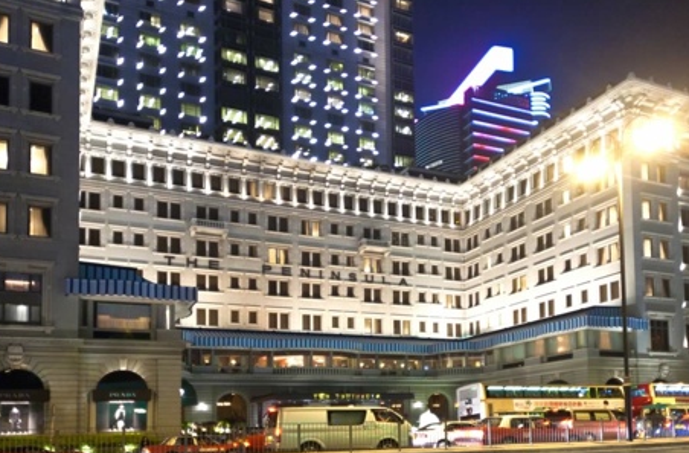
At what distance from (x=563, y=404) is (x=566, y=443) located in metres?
20.4

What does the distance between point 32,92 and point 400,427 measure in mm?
28116

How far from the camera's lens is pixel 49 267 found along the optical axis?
5351 cm

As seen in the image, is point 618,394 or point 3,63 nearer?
point 3,63

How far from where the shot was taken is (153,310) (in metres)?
57.6

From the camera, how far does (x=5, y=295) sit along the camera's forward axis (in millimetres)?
52257

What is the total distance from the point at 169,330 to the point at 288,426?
60.4ft

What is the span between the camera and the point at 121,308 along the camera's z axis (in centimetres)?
5614

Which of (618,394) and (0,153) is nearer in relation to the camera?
(0,153)

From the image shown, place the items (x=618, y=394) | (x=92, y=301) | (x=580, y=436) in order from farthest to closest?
(x=618, y=394), (x=92, y=301), (x=580, y=436)

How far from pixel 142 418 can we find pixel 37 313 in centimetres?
813

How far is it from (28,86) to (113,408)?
59.7ft

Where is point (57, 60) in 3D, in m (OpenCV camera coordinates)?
(-16.05, -9.28, 56.06)

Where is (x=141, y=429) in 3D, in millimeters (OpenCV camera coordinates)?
(-11048, 11007, 54523)

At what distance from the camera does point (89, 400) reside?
53.5 m

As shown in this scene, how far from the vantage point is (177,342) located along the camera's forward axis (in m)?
57.1

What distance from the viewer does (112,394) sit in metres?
54.0

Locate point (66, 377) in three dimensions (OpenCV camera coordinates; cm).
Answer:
(-1459, 792, 5267)

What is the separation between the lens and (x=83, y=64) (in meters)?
70.5

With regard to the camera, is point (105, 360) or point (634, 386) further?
point (634, 386)

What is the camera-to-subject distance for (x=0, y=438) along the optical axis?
36.4 meters

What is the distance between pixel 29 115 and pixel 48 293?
9.89 m

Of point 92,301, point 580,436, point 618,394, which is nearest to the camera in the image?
point 580,436
